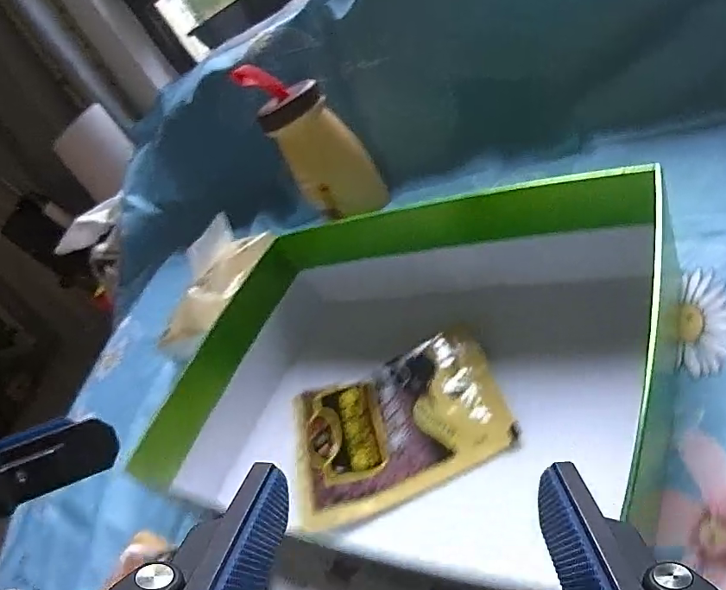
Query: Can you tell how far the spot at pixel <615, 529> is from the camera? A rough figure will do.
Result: I'd estimate 83 mm.
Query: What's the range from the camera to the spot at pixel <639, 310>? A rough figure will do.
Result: I'd estimate 254 mm.
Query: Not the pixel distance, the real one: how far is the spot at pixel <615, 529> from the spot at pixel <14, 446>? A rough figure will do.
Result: My estimate is 172 mm.
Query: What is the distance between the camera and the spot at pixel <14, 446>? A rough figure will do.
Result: I'd estimate 142 mm.
